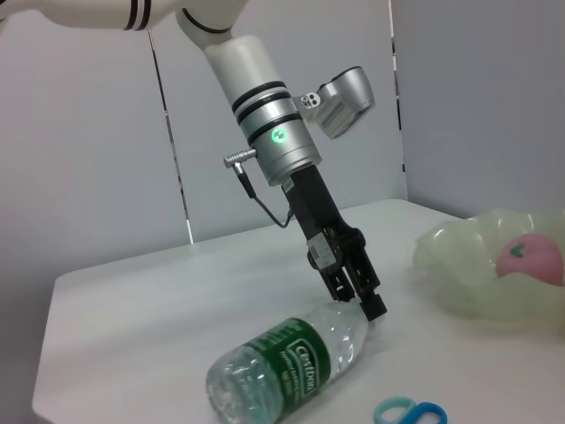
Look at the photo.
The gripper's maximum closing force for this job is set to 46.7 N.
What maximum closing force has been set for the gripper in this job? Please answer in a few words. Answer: 46.7 N
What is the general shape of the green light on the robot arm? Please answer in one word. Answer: Round
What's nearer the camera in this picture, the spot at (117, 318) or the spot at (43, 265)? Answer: the spot at (117, 318)
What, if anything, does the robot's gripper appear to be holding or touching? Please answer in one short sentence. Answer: The gripper appears to be touching the narrow end of a clear plastic bottle with a green label.
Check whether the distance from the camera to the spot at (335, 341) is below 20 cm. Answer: no
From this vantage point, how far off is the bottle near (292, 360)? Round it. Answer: ~40 cm
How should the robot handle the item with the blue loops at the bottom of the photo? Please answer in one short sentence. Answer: It should grip the item gently by its loops and keep any blades pointed away from people.
